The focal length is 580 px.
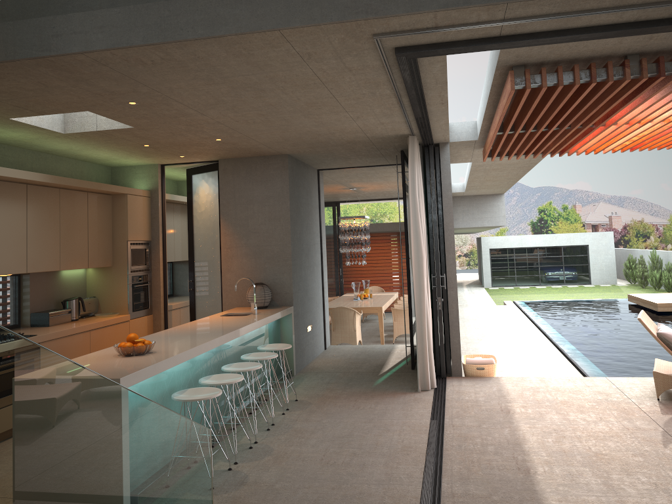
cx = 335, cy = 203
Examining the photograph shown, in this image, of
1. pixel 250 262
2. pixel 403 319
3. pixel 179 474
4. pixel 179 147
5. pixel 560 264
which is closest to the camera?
pixel 179 474

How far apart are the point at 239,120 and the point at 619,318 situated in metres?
11.6

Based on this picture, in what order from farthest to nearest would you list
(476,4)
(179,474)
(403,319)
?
(403,319), (476,4), (179,474)

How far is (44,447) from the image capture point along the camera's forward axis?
3.74 feet

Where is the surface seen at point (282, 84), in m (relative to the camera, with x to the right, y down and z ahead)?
(-0.42, -0.92, 4.51)

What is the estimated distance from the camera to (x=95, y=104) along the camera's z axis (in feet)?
15.9

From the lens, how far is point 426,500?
380cm

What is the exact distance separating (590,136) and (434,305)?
108 inches

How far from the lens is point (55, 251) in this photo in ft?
21.5

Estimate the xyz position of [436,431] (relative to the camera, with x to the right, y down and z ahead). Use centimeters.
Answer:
(89, 203, 516)

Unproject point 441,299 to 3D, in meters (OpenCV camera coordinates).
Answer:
(1.32, 1.20, 7.23)

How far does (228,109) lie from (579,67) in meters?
2.94

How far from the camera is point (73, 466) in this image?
122 centimetres

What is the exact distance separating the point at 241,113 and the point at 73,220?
2.87 m

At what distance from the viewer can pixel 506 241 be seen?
31682 mm

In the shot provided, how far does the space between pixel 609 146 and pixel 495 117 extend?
2.33 metres

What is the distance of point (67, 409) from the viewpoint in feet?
3.98

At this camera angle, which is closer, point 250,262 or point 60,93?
point 60,93

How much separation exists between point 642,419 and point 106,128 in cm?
584

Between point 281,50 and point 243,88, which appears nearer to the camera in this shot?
point 281,50

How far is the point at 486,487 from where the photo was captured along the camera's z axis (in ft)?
13.2

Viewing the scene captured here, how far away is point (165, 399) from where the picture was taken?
15.1 ft

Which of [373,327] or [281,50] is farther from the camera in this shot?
[373,327]
